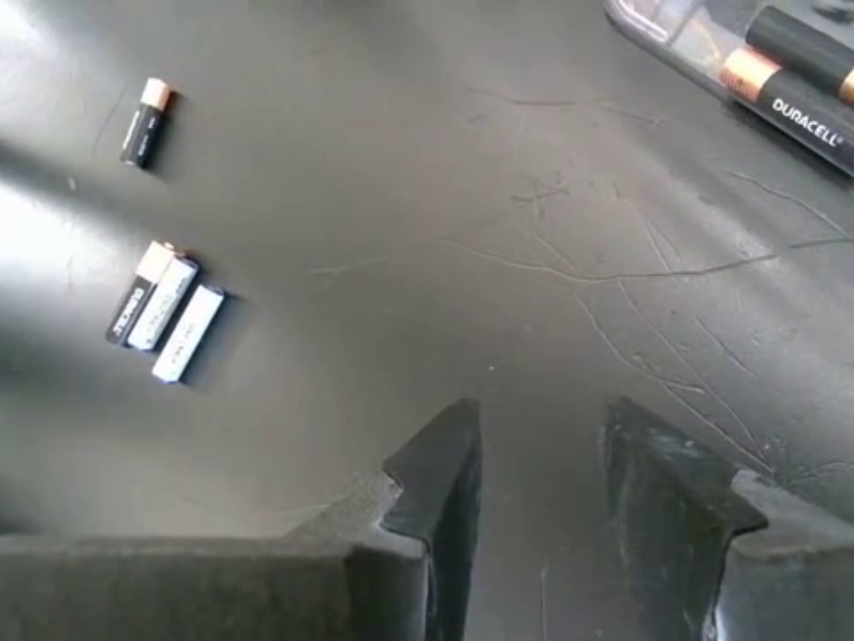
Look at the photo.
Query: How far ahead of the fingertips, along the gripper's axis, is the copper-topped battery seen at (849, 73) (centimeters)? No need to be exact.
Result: 7 centimeters.
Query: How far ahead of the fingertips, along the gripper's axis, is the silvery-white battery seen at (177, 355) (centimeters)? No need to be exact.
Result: 12 centimeters.
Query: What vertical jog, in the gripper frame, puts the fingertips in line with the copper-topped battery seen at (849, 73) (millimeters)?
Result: 64 millimeters up.
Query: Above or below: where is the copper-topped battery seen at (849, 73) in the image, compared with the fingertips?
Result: Above.
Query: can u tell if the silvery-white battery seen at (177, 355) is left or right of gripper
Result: Left.
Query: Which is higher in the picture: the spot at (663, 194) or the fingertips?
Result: The spot at (663, 194).
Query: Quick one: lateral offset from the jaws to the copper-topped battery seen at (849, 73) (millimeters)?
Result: 86 millimeters to the right.
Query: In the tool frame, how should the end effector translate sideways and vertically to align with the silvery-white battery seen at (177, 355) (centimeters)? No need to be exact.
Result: 13 centimeters to the left / 4 centimeters down.
